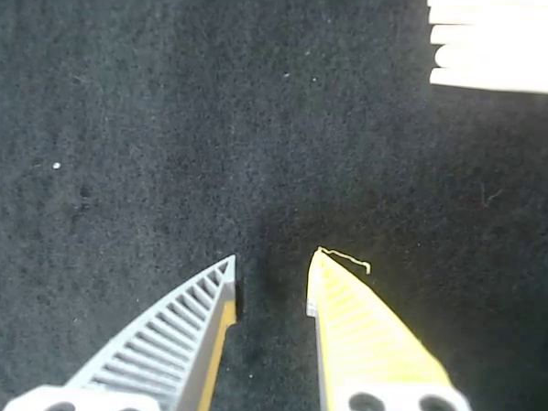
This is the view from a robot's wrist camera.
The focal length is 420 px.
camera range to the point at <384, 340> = 8 cm
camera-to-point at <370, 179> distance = 12 cm
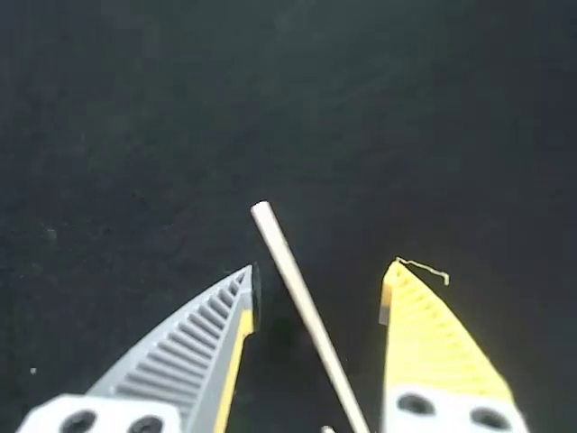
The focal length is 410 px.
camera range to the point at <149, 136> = 18 cm
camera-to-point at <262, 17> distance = 19 cm
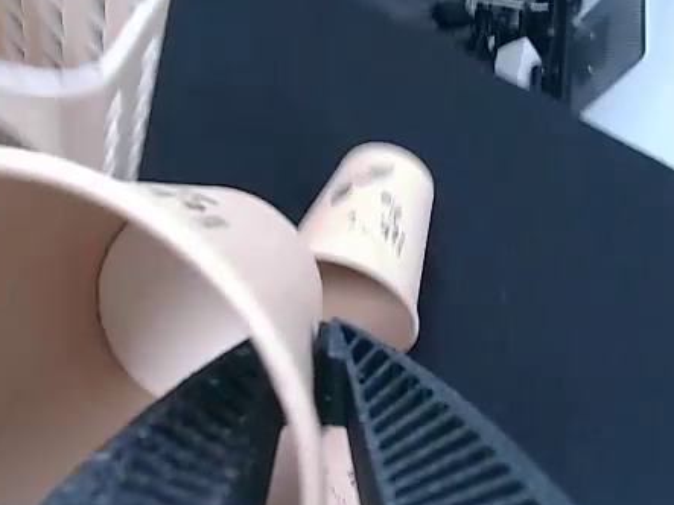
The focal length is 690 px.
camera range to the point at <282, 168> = 37 cm
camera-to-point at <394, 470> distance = 9 cm
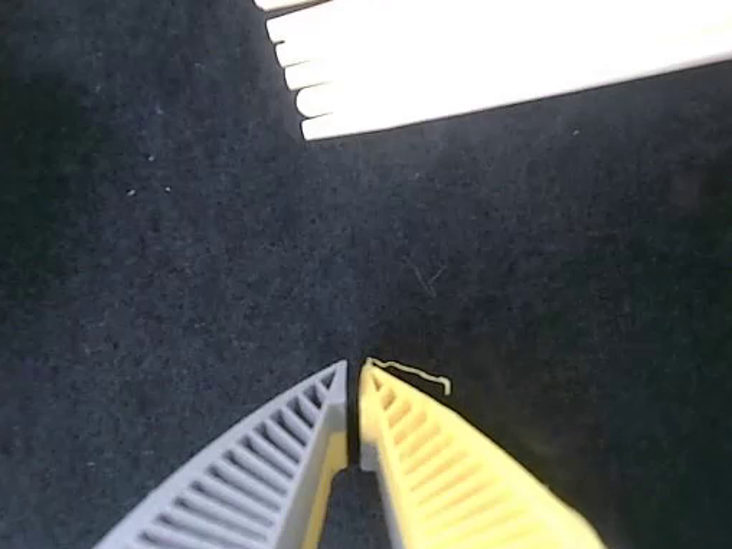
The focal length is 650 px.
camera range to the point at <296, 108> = 14 cm
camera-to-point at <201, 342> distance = 14 cm
